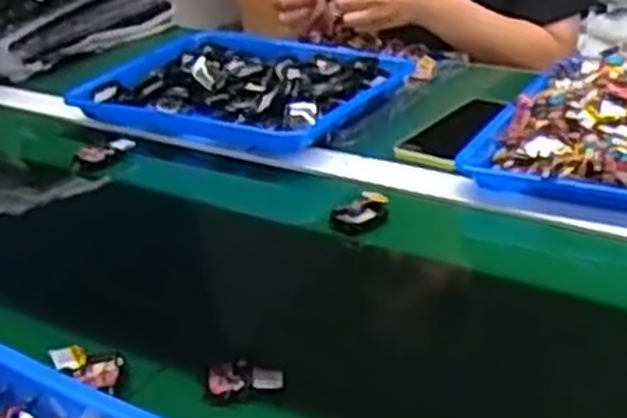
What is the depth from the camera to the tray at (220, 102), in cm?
101.0
